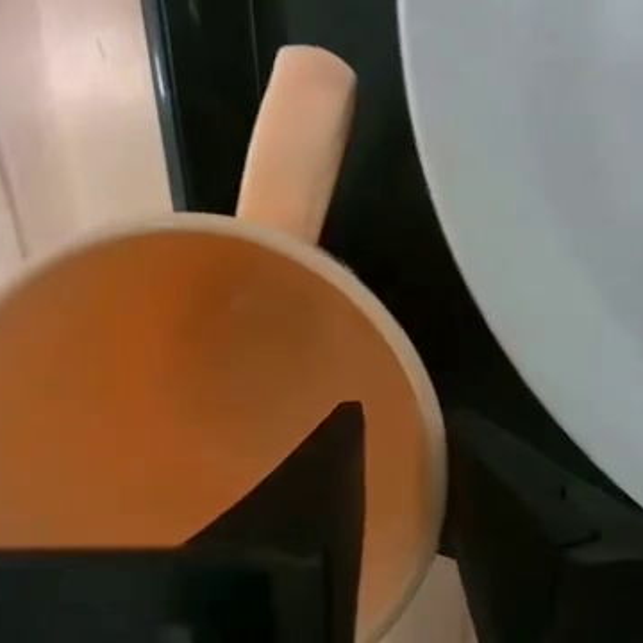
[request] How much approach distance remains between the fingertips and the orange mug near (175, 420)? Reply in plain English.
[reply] The fingertips would draw level with the orange mug near (175, 420) after a forward move of 2.9 cm.
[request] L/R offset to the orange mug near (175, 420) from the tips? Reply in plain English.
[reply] The lateral move that lines the hand up with the orange mug near (175, 420) is 5.3 cm left.
